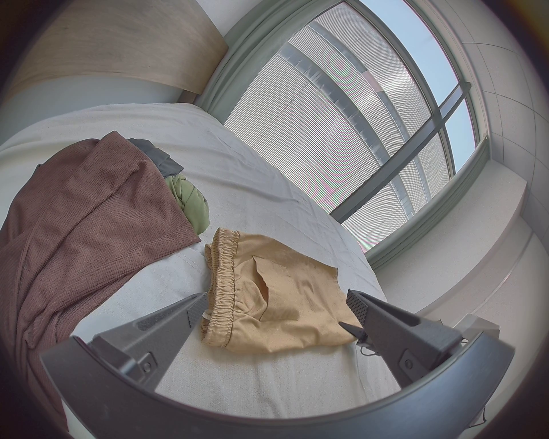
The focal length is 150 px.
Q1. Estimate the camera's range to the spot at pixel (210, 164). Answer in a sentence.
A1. I'd say 43.7 cm.

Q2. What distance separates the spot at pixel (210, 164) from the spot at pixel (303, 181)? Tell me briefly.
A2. Around 97.2 cm.

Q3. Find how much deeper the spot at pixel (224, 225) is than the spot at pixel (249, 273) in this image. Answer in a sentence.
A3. The spot at pixel (224, 225) is 11.1 cm farther back.

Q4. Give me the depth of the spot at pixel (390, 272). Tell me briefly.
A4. Somewhere near 159.1 cm.

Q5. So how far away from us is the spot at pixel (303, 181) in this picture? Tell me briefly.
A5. 127.6 cm, roughly.

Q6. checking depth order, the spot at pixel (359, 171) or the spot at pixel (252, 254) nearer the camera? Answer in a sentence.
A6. The spot at pixel (252, 254) sits closer.

